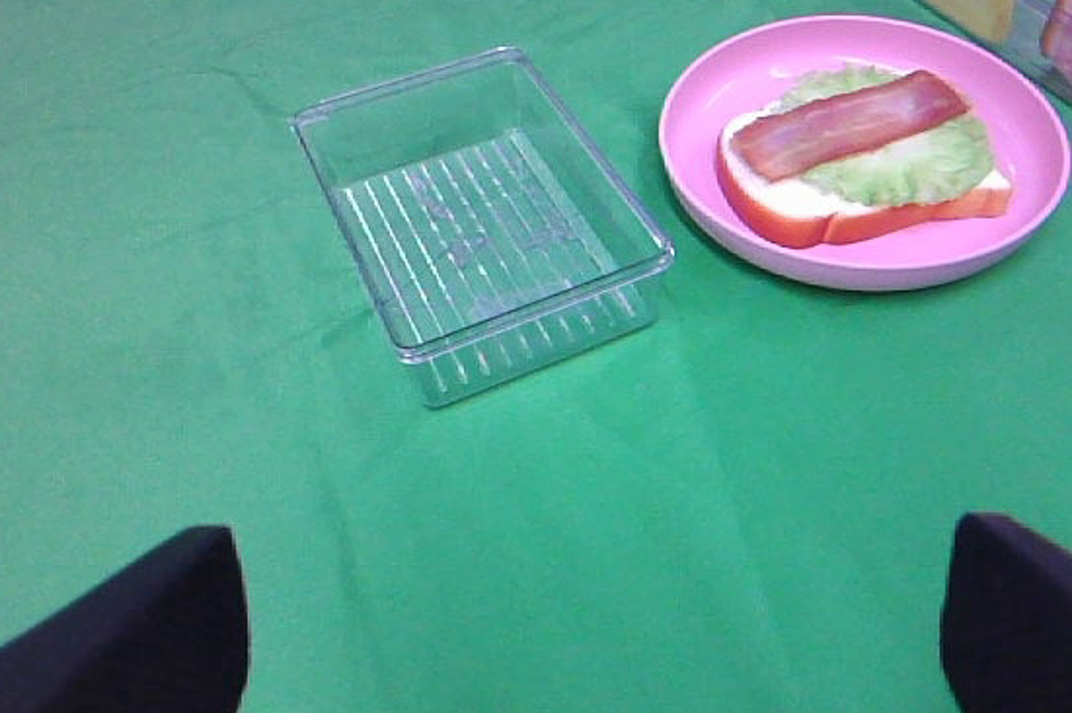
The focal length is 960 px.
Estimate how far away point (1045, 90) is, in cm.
58.2
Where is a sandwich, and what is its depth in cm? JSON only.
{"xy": [866, 152], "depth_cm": 50.2}
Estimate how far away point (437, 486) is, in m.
0.414
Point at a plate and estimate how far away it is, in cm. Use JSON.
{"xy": [749, 67], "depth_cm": 57.3}
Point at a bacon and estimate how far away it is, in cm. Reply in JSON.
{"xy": [780, 145], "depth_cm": 50.3}
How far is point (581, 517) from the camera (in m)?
0.402
